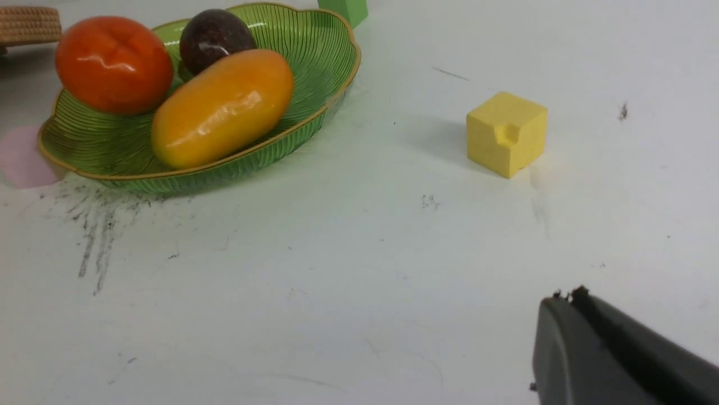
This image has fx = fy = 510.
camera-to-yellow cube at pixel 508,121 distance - 11.8 inches
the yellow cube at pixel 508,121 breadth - 2.1 inches
